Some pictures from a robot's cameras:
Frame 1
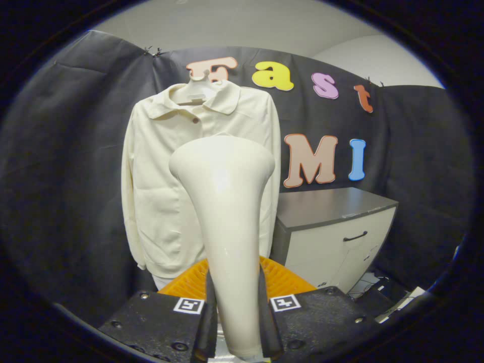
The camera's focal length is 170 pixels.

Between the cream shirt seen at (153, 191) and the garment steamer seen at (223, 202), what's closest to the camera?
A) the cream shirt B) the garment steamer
B) the garment steamer
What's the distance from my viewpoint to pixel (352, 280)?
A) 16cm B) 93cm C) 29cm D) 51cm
D) 51cm
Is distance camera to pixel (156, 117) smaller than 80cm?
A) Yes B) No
A) Yes
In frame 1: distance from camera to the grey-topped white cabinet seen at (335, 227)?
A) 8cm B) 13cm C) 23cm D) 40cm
D) 40cm
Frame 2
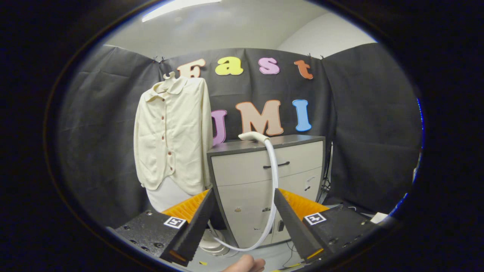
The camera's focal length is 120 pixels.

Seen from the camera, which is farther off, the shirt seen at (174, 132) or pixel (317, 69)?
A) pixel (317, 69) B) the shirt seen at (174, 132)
A) pixel (317, 69)
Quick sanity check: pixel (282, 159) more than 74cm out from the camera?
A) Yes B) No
B) No
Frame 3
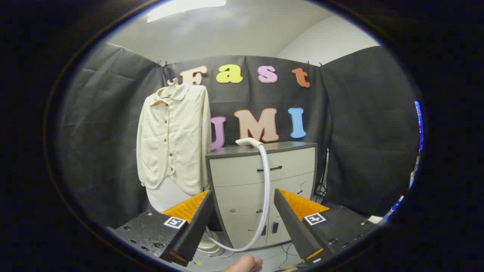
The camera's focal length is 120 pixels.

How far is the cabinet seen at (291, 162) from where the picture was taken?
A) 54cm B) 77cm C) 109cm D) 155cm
A) 54cm
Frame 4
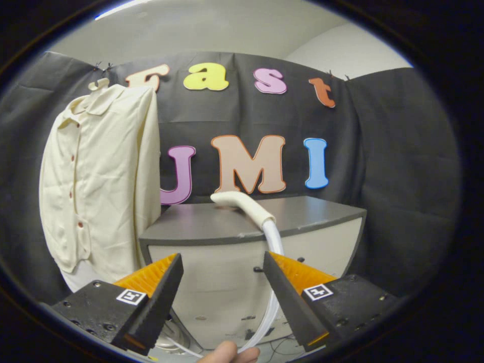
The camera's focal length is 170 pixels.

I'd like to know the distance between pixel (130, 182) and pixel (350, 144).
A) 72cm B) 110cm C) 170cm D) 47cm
B) 110cm
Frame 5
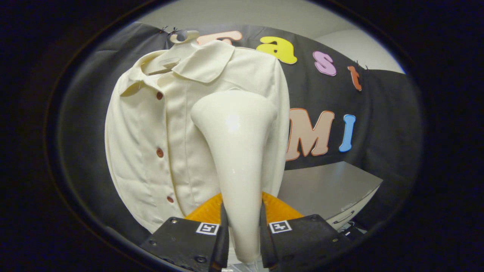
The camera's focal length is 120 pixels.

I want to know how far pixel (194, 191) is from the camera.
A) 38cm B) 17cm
B) 17cm
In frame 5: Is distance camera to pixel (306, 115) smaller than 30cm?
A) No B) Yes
A) No
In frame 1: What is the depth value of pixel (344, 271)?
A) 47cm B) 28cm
A) 47cm
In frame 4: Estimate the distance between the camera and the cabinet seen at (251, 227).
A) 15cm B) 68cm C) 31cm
C) 31cm
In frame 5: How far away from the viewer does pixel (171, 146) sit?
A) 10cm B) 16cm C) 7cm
B) 16cm
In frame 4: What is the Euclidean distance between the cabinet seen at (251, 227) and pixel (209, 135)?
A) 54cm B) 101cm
A) 54cm
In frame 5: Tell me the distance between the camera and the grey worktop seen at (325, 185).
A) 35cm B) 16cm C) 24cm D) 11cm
A) 35cm
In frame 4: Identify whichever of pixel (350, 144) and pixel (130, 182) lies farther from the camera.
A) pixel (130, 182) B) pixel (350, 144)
B) pixel (350, 144)
